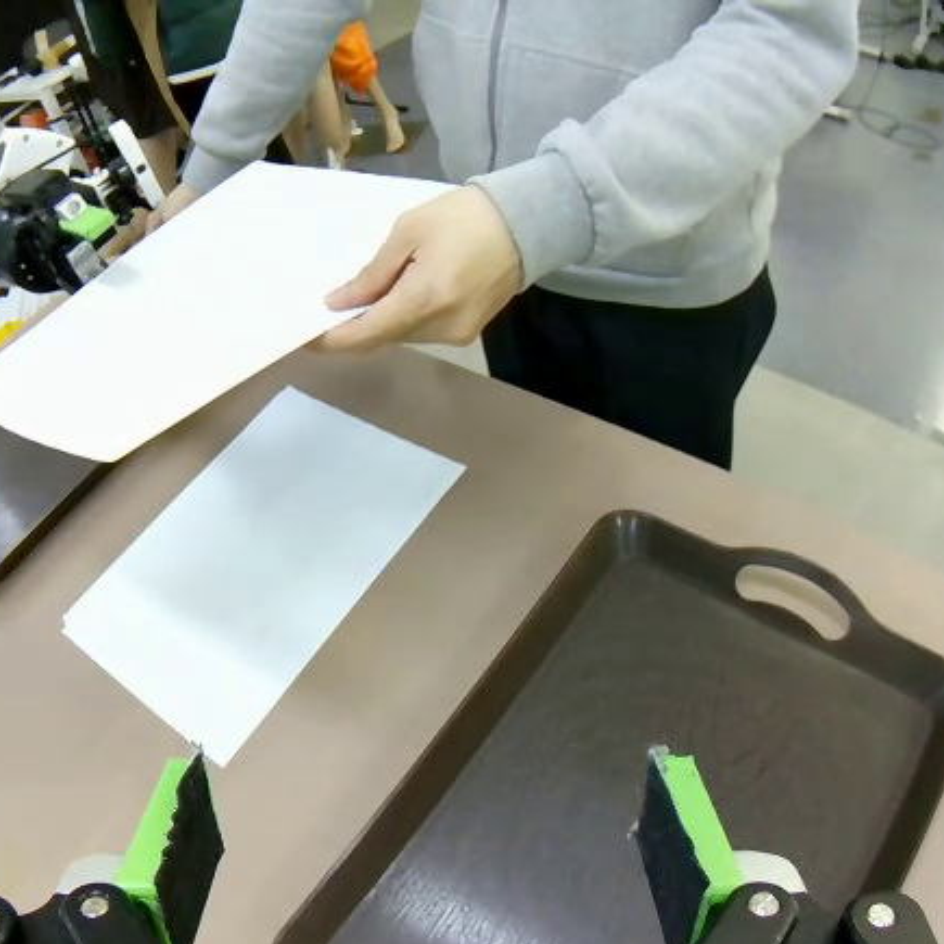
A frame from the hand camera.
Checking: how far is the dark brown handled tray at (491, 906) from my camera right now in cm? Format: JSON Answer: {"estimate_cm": 42}
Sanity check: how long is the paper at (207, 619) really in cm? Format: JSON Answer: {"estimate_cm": 30}
